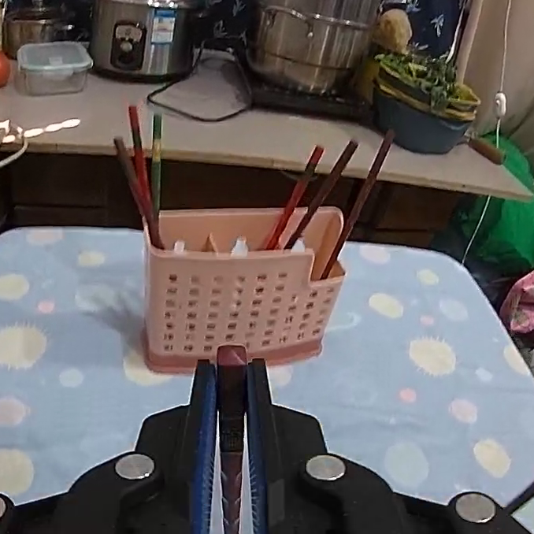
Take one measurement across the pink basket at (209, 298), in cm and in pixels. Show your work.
True size ≈ 17.9 cm
Opposite edges: (146, 292), (341, 287)
Apparent size = sqrt((341 - 146)^2 + (292 - 287)^2) = 195 px
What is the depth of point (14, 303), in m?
0.494
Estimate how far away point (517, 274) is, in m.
1.103
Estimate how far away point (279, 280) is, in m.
0.413
